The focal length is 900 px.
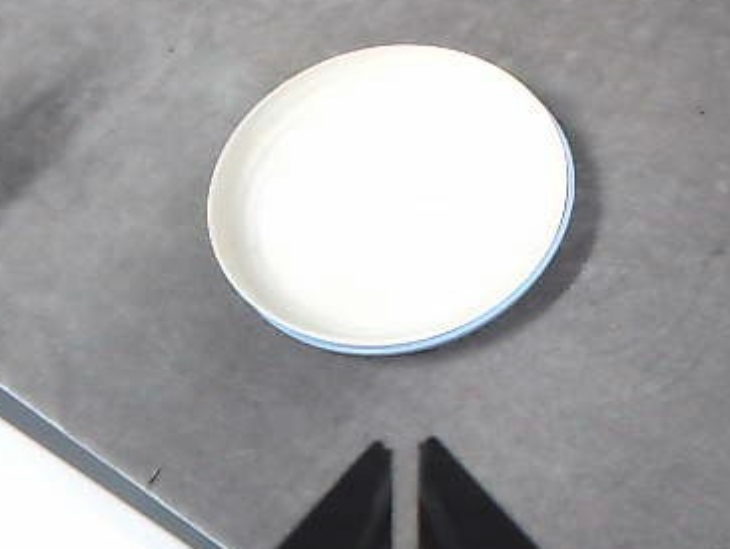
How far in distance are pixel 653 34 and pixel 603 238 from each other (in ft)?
0.493

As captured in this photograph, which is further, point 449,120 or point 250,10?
point 250,10

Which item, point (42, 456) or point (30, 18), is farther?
point (30, 18)

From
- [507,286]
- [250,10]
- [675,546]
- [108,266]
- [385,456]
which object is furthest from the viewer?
[250,10]

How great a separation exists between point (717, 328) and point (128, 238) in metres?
0.349

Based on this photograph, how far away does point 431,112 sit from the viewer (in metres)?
0.538

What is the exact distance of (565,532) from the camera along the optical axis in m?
0.405

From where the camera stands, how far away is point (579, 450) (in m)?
0.422

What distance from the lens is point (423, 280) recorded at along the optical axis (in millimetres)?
482

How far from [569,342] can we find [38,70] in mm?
450

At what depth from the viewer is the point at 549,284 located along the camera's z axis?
0.471 meters

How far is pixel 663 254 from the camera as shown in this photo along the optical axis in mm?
462

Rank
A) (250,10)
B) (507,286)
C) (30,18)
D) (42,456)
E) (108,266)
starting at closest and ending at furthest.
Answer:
(507,286), (42,456), (108,266), (250,10), (30,18)

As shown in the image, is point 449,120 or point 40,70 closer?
point 449,120

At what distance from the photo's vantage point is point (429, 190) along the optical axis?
1.679 feet

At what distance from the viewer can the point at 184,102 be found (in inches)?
24.33

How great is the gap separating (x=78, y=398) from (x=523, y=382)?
0.819ft

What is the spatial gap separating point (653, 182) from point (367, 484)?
41.5 cm

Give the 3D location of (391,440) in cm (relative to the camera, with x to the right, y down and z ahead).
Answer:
(1.4, 8.3, 45.1)

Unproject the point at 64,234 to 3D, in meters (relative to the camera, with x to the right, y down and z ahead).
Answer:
(-0.191, -0.026, 0.583)

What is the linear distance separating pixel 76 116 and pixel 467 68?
285 millimetres

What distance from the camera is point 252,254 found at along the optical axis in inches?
20.35

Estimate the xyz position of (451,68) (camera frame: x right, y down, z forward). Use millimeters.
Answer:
(52, -123, 534)
